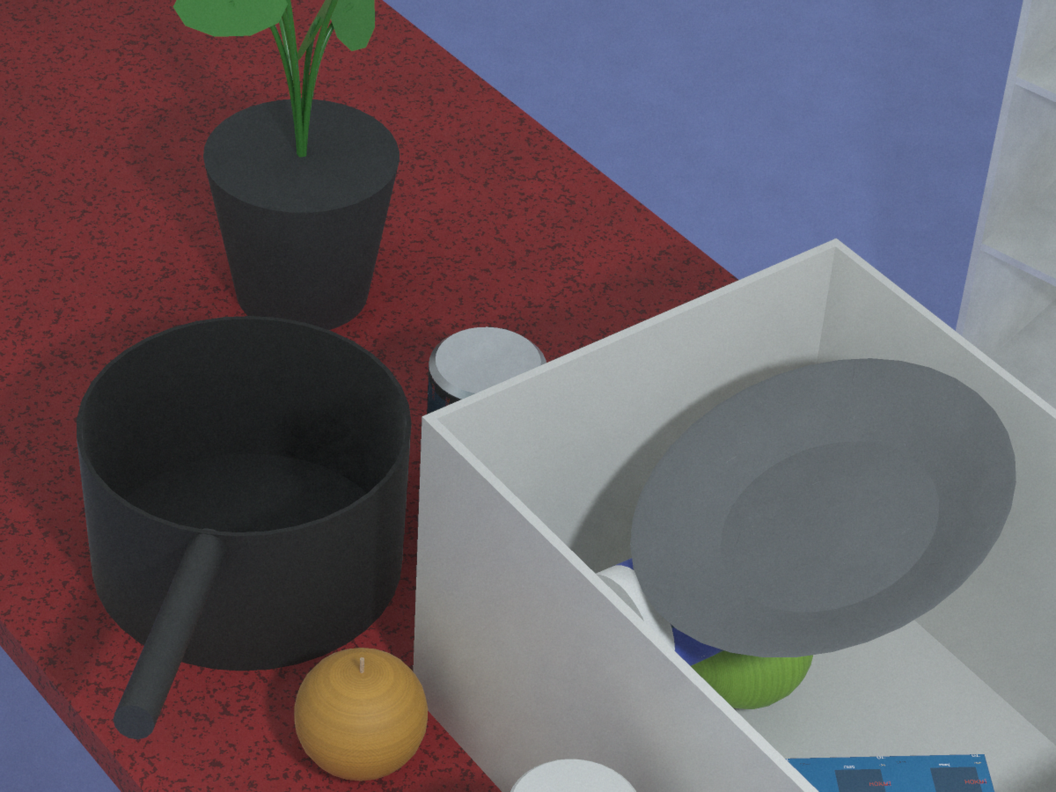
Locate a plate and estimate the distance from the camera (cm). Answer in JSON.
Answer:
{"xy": [823, 508], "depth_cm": 144.4}

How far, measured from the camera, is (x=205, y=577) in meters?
1.467

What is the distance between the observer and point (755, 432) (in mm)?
1491

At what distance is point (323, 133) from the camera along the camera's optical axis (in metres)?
1.797

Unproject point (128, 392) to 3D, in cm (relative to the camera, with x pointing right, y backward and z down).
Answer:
(-24.9, -163.3, -0.2)

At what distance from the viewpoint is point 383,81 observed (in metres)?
2.061

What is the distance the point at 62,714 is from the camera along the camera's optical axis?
1571mm

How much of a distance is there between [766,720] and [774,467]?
0.573 feet

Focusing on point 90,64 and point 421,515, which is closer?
point 421,515

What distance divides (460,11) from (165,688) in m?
2.504

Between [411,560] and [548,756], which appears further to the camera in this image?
[411,560]

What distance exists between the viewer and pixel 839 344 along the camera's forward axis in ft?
5.231

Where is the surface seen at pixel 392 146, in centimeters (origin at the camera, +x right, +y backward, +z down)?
(-9.2, -178.9, -17.0)

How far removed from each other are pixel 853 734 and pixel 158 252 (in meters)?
0.637

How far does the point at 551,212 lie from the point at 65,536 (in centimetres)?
47.7

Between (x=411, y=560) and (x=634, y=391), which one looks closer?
(x=634, y=391)

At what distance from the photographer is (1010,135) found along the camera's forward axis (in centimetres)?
240.3

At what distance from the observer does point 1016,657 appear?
156.1cm
